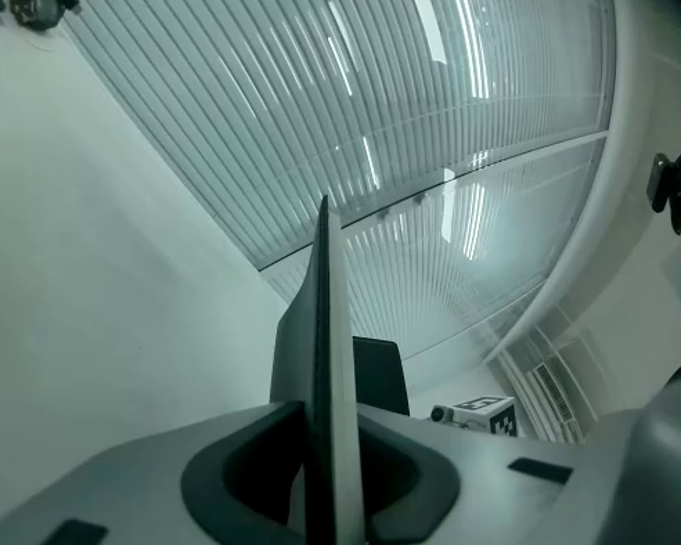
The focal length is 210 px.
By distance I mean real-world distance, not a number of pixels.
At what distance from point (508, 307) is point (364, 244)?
5.421 feet

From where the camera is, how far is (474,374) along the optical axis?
298.5cm

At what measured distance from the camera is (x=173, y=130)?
0.794 ft

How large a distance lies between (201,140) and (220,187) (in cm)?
8.9

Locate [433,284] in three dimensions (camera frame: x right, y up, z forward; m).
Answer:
(0.377, -0.041, 0.820)

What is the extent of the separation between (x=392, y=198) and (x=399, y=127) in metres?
0.15

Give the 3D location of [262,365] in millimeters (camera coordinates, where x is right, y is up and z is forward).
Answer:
(-117, -141, 280)

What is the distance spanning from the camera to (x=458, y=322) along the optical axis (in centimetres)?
126.6

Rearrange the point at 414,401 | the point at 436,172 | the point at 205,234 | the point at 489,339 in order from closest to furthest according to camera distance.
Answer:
the point at 205,234 → the point at 436,172 → the point at 489,339 → the point at 414,401

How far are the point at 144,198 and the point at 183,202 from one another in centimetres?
8.2

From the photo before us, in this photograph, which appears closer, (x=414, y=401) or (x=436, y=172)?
(x=436, y=172)

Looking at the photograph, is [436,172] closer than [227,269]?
No

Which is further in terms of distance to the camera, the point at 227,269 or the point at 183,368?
the point at 227,269

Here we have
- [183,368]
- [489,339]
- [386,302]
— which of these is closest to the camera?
[183,368]

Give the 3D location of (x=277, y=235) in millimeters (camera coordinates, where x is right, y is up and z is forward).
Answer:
(-137, 83, 449)

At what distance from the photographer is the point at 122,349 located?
97mm

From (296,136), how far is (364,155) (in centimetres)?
14.0

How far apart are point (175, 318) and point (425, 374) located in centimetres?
234.4

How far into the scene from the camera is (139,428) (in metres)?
0.08

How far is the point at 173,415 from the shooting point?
0.357 ft

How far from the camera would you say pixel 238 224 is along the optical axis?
39.6 centimetres

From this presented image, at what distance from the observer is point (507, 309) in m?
1.50

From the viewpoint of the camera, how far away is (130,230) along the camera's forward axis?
0.495 feet
